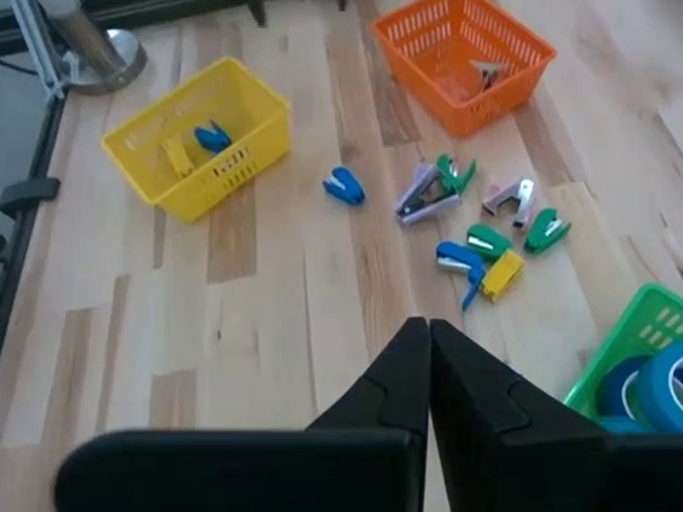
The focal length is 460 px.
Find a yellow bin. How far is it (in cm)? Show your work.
Position in the image: (224, 97)
Edge pixels: (171, 92), (239, 186)
Size in the image = sqrt((239 - 171)**2 + (186 - 92)**2) = 116 px
True size ~ 11.8 cm
Distance = focal length * true size / size in the image = 460 * 11.8 / 116 = 46.8 cm
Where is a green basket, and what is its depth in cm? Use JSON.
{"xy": [660, 319], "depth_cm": 30.8}
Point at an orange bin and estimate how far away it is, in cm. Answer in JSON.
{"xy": [438, 34], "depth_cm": 50.6}
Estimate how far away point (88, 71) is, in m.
0.548
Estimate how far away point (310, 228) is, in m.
0.423
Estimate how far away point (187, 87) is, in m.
0.455
